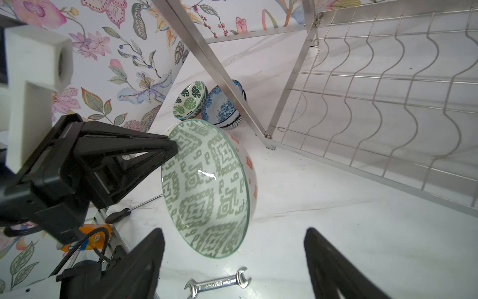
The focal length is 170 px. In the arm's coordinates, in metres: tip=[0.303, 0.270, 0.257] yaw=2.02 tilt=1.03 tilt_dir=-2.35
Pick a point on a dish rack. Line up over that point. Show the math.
Dish rack: pixel (376, 111)
Spot straight below the gripper: (304, 238)
Offset right in the picture ~ 0.152 m
Offset up in the picture ~ 0.182 m
Picture right, in the arm's axes = (cos(yaw), sin(yaw)) = (cos(2.02), sin(2.02)) = (-0.434, 0.901)
Picture up, in the arm's axes = (-sin(yaw), cos(yaw)) = (-0.901, -0.434)
Move = offset right * picture right + offset up * picture up = 0.152 * (-0.434, 0.901) + 0.182 * (-0.901, -0.434) = (-0.230, 0.058) m
New position = tip + move = (0.303, 0.270) + (-0.230, 0.058) = (0.073, 0.328) m
Distance to move = sqrt((-0.230)**2 + 0.058**2) = 0.237 m
Lined up to begin with (within 0.02 m)? 0.237 >= 0.02, so no
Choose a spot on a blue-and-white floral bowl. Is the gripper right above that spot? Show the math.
Blue-and-white floral bowl: pixel (221, 109)
Spot straight below the gripper: (304, 238)
Offset right in the picture ~ -0.147 m
Offset up in the picture ~ 0.274 m
Picture right, in the arm's axes = (cos(yaw), sin(yaw)) = (cos(2.02), sin(2.02)) = (-0.434, 0.901)
Picture up, in the arm's axes = (-sin(yaw), cos(yaw)) = (-0.901, -0.434)
Move = offset right * picture right + offset up * picture up = -0.147 * (-0.434, 0.901) + 0.274 * (-0.901, -0.434) = (-0.183, -0.251) m
New position = tip + move = (0.303, 0.270) + (-0.183, -0.251) = (0.120, 0.019) m
Distance to move = sqrt((-0.183)**2 + (-0.251)**2) = 0.311 m
Lined up (within 0.02 m)? 0.311 >= 0.02, so no
